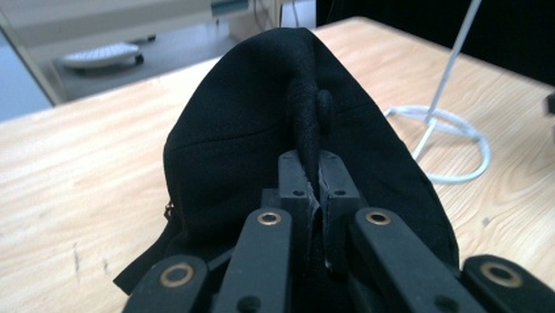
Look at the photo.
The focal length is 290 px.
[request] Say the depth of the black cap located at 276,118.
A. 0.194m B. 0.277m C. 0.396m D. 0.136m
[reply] D. 0.136m
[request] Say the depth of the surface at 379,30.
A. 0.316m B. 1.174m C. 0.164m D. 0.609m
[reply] D. 0.609m
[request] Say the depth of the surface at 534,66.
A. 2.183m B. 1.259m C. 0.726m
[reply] C. 0.726m
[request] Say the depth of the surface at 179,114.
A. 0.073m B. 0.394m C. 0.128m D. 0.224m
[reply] B. 0.394m
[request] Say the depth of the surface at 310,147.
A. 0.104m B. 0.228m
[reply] A. 0.104m
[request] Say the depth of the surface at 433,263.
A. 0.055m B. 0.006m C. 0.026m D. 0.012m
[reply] A. 0.055m
